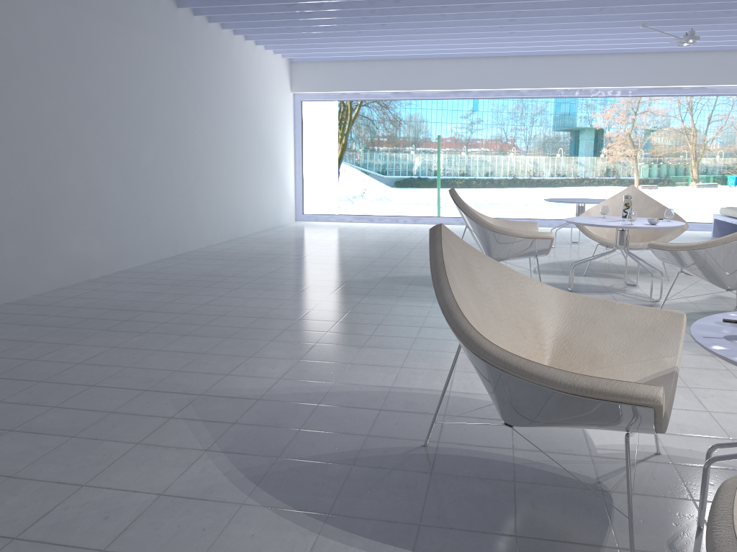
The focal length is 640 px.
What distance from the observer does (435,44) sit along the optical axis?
27.2 ft

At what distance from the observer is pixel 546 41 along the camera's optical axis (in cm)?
801

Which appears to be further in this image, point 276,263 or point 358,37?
point 358,37

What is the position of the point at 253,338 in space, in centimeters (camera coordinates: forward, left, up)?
(346, 62, -34)

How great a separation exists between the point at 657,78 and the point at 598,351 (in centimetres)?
799

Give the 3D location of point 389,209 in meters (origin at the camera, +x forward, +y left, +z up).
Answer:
(11.66, -0.37, 1.22)

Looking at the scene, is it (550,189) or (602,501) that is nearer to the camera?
(602,501)

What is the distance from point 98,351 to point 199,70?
14.8 feet

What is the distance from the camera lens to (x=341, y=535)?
1642mm

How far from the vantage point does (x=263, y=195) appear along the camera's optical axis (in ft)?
29.2

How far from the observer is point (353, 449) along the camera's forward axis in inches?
84.1

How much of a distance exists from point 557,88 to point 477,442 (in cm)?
794

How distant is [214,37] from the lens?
7.19 meters

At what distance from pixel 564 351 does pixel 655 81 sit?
7.99m

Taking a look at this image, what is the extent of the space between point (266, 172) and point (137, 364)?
6.26 metres

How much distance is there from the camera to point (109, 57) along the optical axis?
5316 mm

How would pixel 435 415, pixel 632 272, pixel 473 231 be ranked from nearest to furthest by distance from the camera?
pixel 435 415
pixel 473 231
pixel 632 272

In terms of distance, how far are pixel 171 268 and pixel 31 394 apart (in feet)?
10.4

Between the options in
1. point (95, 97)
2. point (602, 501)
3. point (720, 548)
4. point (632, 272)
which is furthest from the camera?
point (632, 272)

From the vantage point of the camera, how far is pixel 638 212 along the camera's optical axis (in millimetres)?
5724

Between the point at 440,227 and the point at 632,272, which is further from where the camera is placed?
the point at 632,272

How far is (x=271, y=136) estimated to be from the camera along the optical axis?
29.9 ft

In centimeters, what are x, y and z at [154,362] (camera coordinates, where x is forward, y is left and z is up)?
(305, 102, -41)
